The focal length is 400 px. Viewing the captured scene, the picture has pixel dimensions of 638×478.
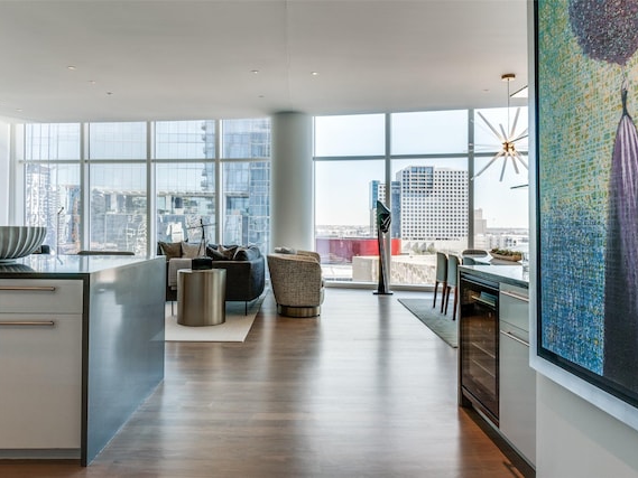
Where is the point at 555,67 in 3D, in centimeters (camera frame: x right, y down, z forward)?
(75, -54, 127)

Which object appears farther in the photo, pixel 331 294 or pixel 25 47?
pixel 331 294

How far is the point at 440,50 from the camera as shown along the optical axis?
4.59m

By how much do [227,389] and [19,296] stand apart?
140 centimetres

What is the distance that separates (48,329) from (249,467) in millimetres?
1100

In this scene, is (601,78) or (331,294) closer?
(601,78)

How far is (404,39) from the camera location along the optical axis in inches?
170

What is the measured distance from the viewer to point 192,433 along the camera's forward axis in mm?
2126

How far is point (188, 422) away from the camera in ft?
7.38

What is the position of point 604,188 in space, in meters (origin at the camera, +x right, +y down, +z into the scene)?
(0.74, -0.13, 1.05)

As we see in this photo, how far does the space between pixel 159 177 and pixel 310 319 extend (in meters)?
5.11

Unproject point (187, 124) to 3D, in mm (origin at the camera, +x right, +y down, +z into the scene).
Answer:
(-2693, -2346, 8301)

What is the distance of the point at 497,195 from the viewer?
7.23 metres

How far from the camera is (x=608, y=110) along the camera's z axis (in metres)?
1.03

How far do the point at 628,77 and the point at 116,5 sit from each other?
419 cm

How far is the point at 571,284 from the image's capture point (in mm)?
1193

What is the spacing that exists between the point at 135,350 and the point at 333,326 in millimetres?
2657

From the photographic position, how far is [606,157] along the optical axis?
105 cm

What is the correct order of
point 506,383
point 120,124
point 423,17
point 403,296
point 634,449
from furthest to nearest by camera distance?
point 120,124, point 403,296, point 423,17, point 506,383, point 634,449

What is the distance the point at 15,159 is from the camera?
27.6ft

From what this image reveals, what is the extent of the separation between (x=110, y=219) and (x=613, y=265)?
29.4 feet

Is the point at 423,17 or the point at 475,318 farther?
the point at 423,17

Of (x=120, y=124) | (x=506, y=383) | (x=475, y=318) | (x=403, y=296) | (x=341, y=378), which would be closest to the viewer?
(x=506, y=383)
